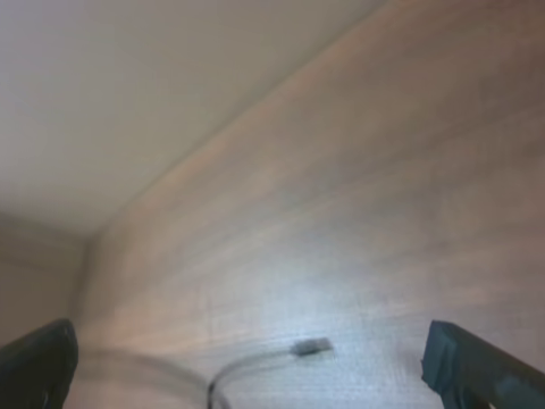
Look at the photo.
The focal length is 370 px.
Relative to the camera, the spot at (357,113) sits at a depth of 460 mm.
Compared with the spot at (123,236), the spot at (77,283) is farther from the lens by 135 mm.
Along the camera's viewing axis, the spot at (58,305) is 972 mm out.
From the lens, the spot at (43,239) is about 1002 mm away.
